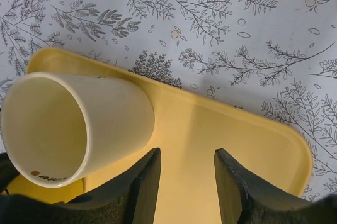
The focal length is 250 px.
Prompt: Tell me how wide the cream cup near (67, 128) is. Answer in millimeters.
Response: roughly 76 mm

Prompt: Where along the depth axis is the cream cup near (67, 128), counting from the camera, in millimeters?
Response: roughly 218 mm

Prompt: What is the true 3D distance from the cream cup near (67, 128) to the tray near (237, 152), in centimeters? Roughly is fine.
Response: roughly 15 cm

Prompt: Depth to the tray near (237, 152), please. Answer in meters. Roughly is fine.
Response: roughly 0.22 m

